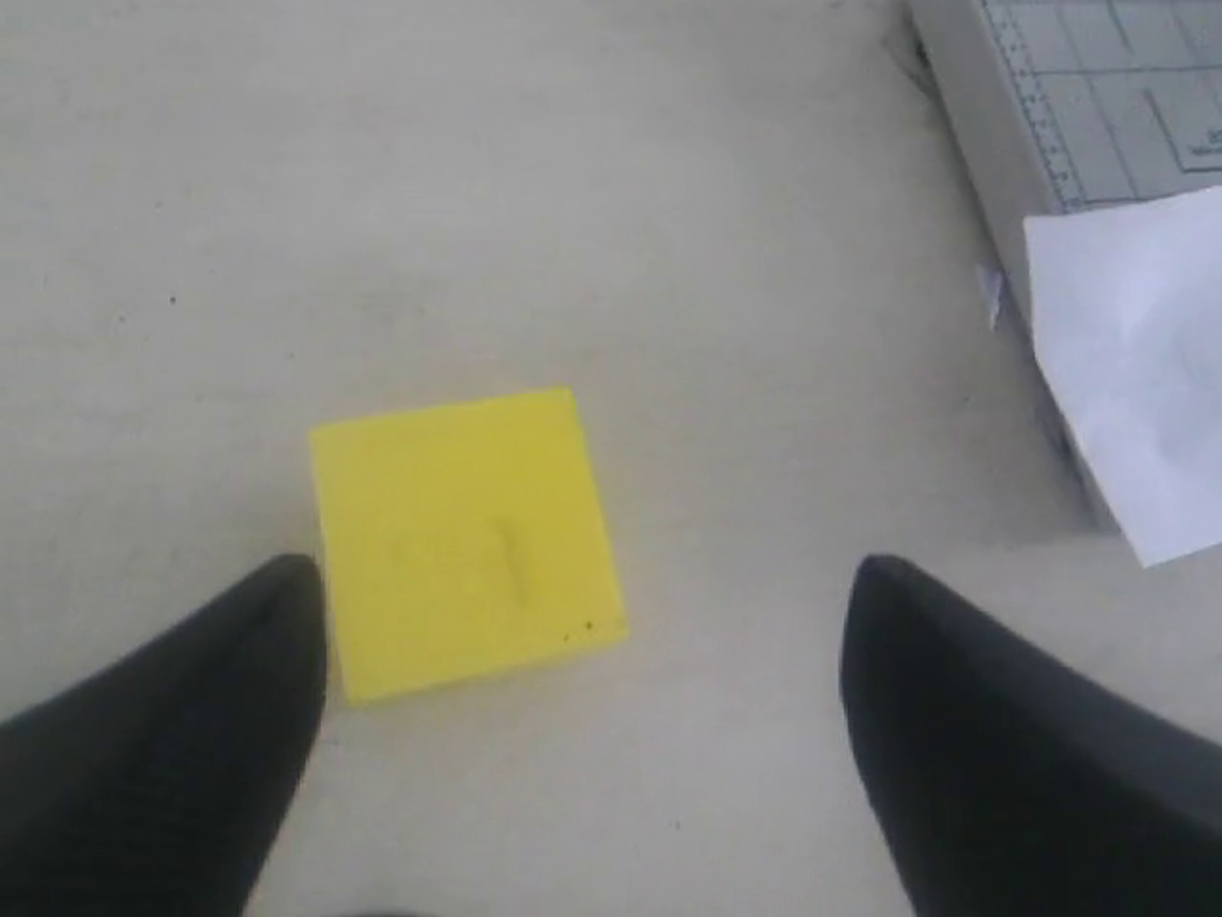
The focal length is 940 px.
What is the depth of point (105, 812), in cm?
6.4
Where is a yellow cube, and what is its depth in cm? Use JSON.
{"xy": [468, 537], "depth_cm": 20.2}
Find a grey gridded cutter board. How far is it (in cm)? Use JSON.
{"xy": [1127, 98], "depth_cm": 31.9}
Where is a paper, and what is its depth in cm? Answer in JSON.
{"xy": [1137, 365], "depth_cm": 27.5}
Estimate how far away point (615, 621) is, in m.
0.20
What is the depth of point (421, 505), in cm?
20.3
